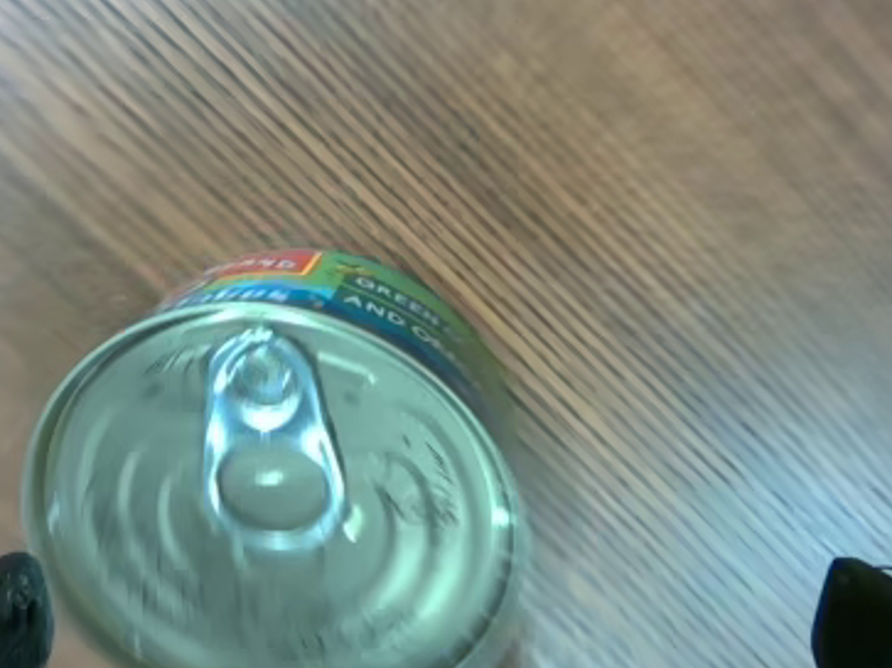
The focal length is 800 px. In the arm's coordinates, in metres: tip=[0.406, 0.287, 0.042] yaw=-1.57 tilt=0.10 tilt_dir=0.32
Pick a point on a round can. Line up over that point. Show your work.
Round can: pixel (278, 534)
Spot straight below the gripper: (436, 489)
Gap right in the image ≈ -0.024 m
Gap up in the image ≈ -0.010 m
Image right, in the arm's axes = (cos(yaw), sin(yaw)) = (cos(-1.57), sin(-1.57)) = (0.001, -1.000)
Image up, in the arm's axes = (-sin(yaw), cos(yaw)) = (1.000, 0.001)
Move = gap right × image right + gap up × image up = -0.024 × (0.001, -1.000) + (-0.010) × (1.000, 0.001) = (-0.010, 0.024) m
Goal = tip + move = (0.406, 0.287) + (-0.010, 0.024) = (0.396, 0.311) m
Length of the move = √((-0.010)² + 0.024²) = 0.026 m
Lined up before moving (within 0.02 m)? 0.026 ≥ 0.02, so no
